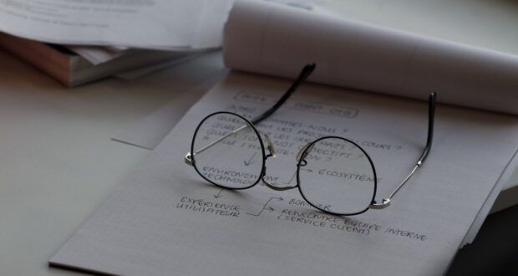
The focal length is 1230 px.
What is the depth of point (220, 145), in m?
0.85
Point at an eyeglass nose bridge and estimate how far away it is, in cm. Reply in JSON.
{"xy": [273, 185], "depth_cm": 80.6}
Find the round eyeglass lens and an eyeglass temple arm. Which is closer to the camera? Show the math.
Round eyeglass lens: at (337, 176), depth ≈ 81.5 cm
Eyeglass temple arm: at (262, 116), depth ≈ 89.7 cm
Comparison: 81.5 < 89.7
Closer to the camera: round eyeglass lens
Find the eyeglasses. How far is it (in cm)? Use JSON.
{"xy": [317, 161], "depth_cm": 82.4}
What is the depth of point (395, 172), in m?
0.83
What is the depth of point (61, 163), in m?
0.82
